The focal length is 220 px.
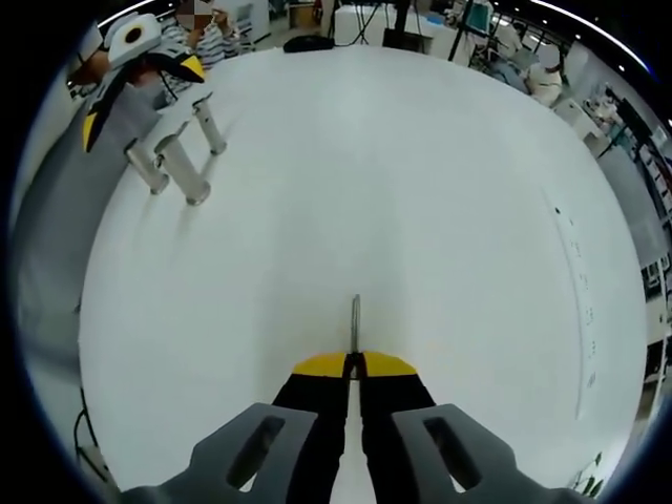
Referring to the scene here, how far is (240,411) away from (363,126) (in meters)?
0.262

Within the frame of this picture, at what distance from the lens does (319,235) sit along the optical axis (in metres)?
0.149

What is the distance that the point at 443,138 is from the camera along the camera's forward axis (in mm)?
203

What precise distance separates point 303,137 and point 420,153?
0.112 m

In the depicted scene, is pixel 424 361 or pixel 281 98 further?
pixel 281 98

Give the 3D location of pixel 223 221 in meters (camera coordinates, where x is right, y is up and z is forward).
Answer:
(-0.095, 0.027, 0.150)

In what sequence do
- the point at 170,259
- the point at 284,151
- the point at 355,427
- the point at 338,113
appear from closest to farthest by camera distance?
the point at 355,427, the point at 170,259, the point at 284,151, the point at 338,113

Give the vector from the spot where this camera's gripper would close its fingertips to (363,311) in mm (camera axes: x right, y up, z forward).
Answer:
(6, 28, 6)

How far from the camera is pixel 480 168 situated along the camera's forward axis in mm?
190

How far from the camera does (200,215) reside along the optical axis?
150mm

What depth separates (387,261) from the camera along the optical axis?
14.5 centimetres

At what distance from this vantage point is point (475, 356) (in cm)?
12.3

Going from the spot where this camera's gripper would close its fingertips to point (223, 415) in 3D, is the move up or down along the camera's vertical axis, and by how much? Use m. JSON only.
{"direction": "down", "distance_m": 0.041}

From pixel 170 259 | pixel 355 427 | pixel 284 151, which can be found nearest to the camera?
pixel 355 427

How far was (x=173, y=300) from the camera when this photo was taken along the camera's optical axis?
0.406 ft

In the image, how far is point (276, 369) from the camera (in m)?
0.115

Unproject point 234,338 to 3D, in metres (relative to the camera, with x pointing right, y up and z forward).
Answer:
(-0.071, -0.052, 0.120)

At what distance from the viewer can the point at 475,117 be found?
238 millimetres

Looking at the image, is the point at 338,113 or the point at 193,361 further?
the point at 338,113

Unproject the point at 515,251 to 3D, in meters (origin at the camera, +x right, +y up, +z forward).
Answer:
(0.146, 0.004, 0.155)

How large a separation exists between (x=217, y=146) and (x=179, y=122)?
157mm

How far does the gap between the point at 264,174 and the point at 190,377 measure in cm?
16.6

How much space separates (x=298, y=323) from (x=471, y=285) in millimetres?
121

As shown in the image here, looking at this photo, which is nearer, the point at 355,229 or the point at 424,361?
the point at 424,361

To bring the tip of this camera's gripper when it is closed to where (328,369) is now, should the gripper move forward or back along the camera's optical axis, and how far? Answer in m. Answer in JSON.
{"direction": "back", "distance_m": 0.037}

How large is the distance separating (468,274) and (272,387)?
0.498 feet

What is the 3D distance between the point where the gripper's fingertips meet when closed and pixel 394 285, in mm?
52
